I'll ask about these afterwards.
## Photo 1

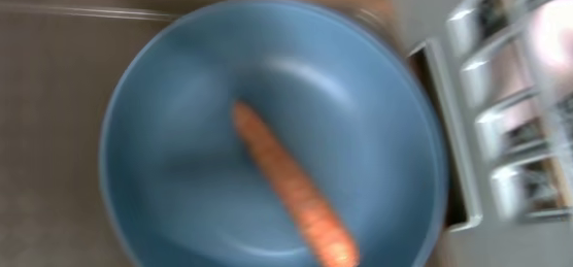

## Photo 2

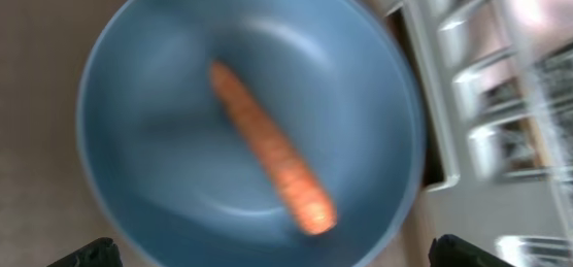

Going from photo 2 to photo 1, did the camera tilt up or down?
Up.
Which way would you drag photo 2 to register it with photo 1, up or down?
Down.
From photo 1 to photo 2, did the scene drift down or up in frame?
Up.
